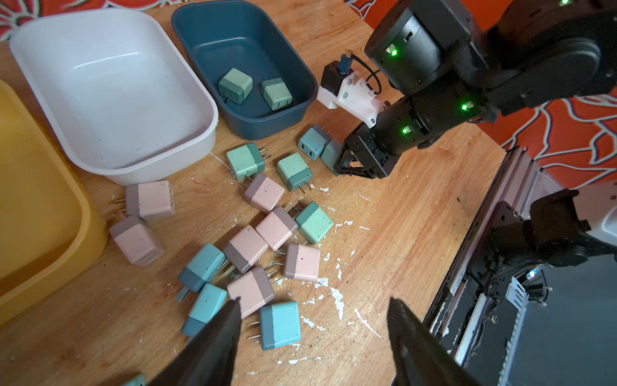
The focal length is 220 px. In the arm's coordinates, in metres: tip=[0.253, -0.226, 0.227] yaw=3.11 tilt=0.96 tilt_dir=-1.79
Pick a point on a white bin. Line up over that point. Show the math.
White bin: pixel (127, 103)
Where the gripper would land: (271, 305)
Error right in the image ≈ -0.237 m
Error up in the image ≈ 0.257 m
Image right, in the arm's axes = (cos(yaw), sin(yaw)) = (cos(3.11), sin(3.11)) = (-1.000, 0.032)
Image up, in the arm's axes = (-sin(yaw), cos(yaw)) = (-0.032, -1.000)
Move = error right * image right + error up * image up = -0.237 * (-1.000, 0.032) + 0.257 * (-0.032, -1.000) = (0.229, -0.265) m
Target = tip + move = (0.253, -0.226) + (0.229, -0.265) = (0.482, -0.491) m
Length of the move = sqrt(0.229^2 + (-0.265)^2) = 0.350 m
Already lined up (within 0.02 m)? 0.350 >= 0.02, so no
